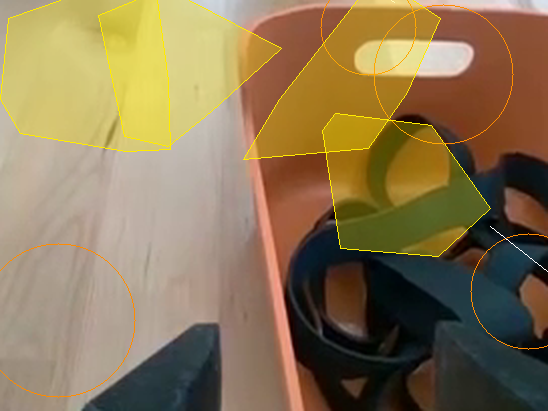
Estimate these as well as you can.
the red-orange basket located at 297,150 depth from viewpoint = 269 mm
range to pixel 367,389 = 197 mm
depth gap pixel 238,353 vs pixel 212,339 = 124 mm
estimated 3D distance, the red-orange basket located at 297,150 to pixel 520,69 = 93 mm
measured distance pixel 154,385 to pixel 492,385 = 42 mm
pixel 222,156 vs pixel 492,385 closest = Pixel 492,385
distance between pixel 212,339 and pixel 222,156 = 204 mm
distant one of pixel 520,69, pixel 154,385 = Pixel 520,69
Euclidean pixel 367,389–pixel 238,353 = 48 mm
